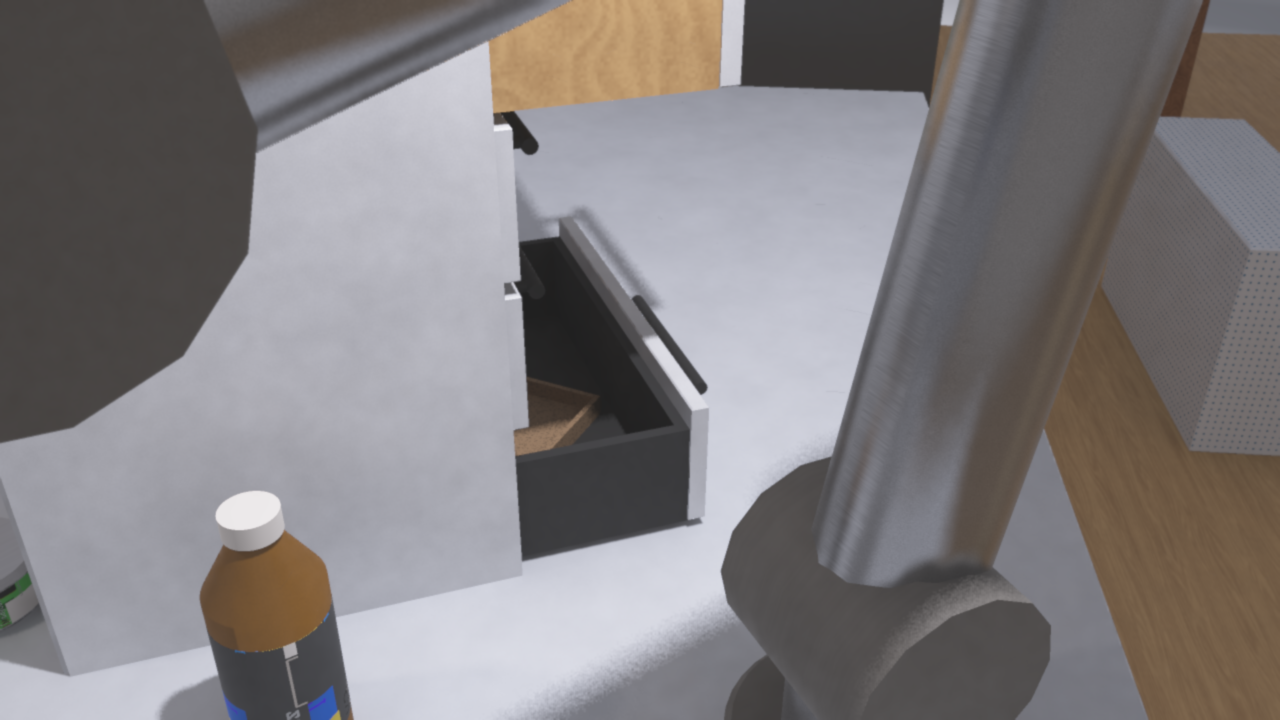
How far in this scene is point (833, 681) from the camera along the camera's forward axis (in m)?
0.501

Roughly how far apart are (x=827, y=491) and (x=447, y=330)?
9.39 inches

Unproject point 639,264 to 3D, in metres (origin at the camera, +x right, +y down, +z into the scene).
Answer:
(0.000, -0.094, 1.138)

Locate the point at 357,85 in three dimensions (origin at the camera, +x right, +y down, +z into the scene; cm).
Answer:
(-6.2, -6.0, 25.2)

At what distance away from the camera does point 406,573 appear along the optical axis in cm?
71.6

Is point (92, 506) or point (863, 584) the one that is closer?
point (863, 584)

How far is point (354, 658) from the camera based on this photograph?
685 mm

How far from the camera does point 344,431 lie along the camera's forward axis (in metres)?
0.652

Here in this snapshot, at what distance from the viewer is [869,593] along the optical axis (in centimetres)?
50.2

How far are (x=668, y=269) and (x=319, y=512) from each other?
0.535 meters

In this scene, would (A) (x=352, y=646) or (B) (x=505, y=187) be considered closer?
(B) (x=505, y=187)

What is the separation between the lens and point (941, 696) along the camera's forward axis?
0.505 metres

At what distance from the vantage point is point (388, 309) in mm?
623

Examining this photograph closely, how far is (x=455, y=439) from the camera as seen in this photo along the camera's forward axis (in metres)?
0.679

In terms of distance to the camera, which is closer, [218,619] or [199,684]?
[218,619]

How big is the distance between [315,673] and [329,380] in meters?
0.155

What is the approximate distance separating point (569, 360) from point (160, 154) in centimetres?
76.2

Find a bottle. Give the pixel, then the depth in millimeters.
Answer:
(272, 619), 557 millimeters
